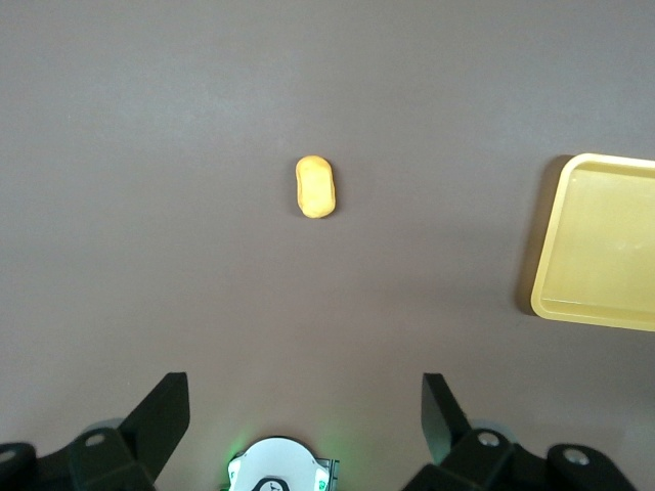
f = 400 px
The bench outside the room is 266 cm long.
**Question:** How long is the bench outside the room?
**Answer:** The bench outside the room is 266 cm long.

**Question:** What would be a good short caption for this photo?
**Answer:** Robot gripper above a tabletop

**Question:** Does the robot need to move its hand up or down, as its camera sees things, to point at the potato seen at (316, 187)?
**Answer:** up

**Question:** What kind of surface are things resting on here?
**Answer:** A plain, smooth grey surface

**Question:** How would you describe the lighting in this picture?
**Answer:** Soft and fairly even, with gentle shadows

